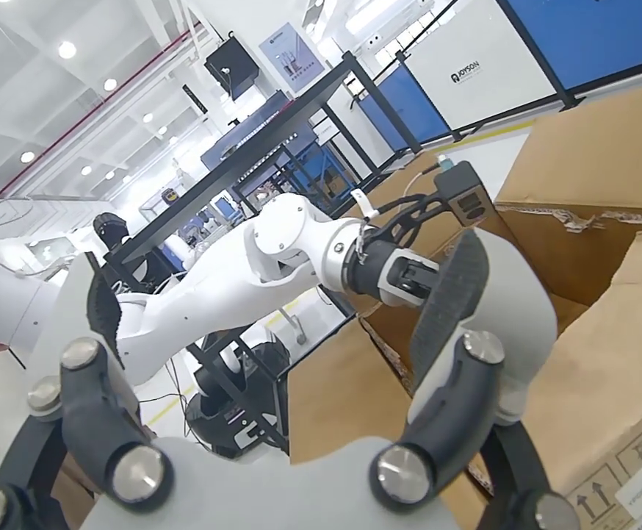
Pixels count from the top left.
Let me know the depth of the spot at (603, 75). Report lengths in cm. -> 223.7 cm
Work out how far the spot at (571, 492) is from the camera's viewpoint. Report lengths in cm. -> 19.8 cm
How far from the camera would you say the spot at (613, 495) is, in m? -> 0.200 m
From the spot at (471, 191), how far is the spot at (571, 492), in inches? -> 8.5 in
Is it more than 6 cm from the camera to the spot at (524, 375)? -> yes
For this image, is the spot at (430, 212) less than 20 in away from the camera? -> yes
